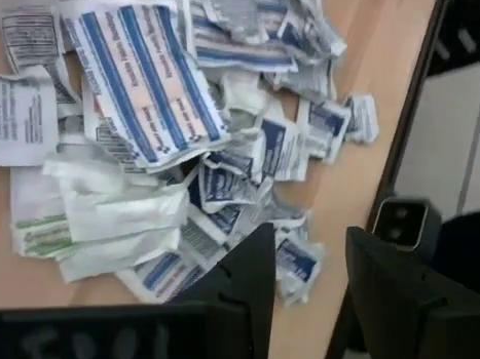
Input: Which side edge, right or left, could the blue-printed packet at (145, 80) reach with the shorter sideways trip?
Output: left
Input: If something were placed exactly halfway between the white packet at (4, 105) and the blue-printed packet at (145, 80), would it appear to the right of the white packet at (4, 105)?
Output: yes
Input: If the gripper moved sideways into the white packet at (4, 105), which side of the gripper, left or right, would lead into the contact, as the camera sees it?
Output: left
